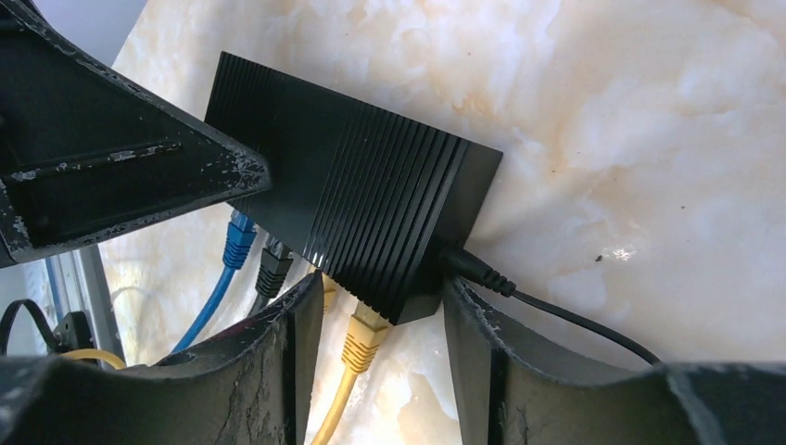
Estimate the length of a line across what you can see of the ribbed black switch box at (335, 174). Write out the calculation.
Physical size ≈ 6.2 cm
Edge pixels: (305, 257), (362, 102)
Size in pixels = √((362 - 305)² + (257 - 102)²) = 165 px
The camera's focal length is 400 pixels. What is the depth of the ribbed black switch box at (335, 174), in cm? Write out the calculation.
Depth = focal length × physical size / size in pixels = 400 × 6.2 / 165 = 15.0 cm
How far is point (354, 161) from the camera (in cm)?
14.3
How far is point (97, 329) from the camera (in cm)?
33.0
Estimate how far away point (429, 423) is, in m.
0.16
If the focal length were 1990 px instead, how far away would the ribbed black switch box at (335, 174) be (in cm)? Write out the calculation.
Depth = focal length × physical size / size in pixels = 1990 × 6.2 / 165 = 74.8 cm
